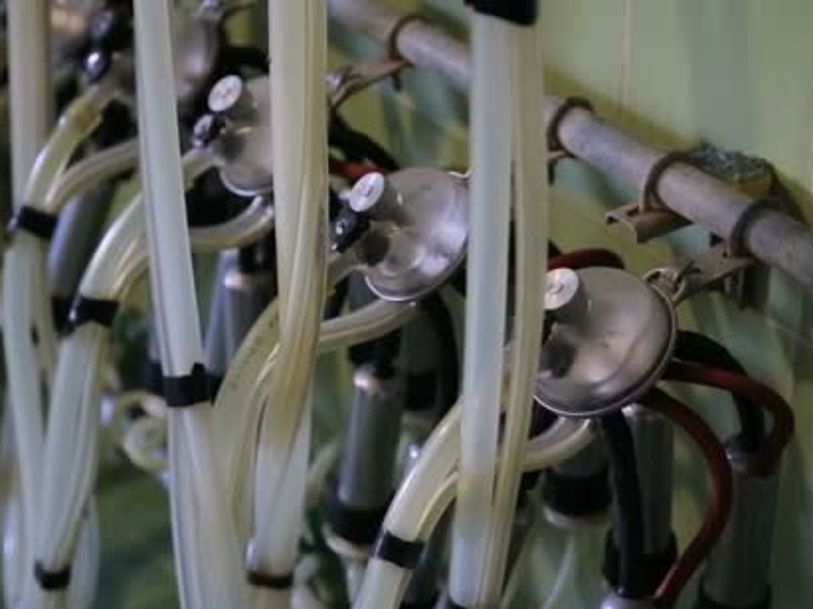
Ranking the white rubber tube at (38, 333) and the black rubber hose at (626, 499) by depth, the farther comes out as the white rubber tube.
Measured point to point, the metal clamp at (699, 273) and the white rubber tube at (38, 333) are 0.74 metres apart.
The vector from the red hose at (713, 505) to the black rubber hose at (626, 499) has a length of 0.06 metres.
